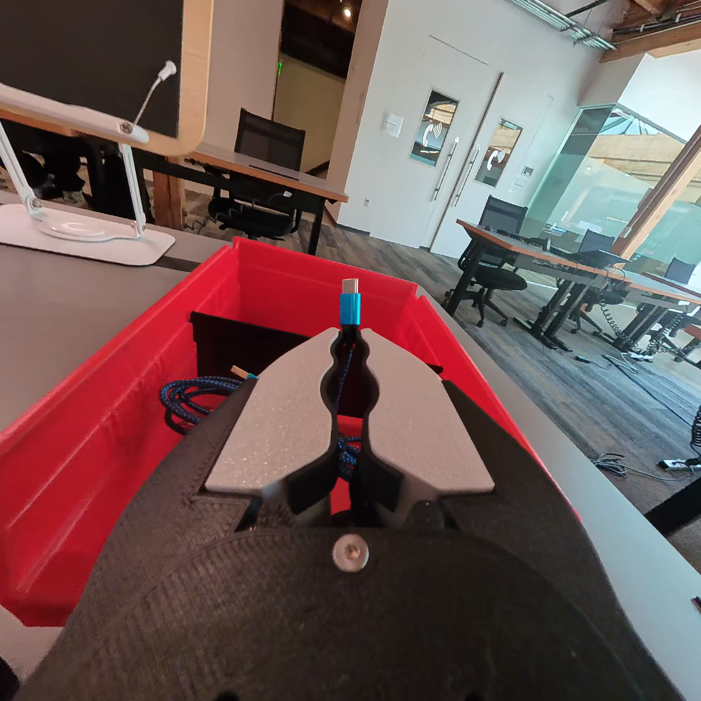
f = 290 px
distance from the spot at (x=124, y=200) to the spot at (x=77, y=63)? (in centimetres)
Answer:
183.2 cm
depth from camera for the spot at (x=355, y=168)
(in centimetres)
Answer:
420.4 cm
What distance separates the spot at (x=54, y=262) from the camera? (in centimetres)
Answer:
36.3 cm
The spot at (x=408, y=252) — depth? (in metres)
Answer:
4.594 m
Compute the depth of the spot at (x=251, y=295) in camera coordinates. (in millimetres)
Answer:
337 mm
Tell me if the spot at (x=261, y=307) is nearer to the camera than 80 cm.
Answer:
yep
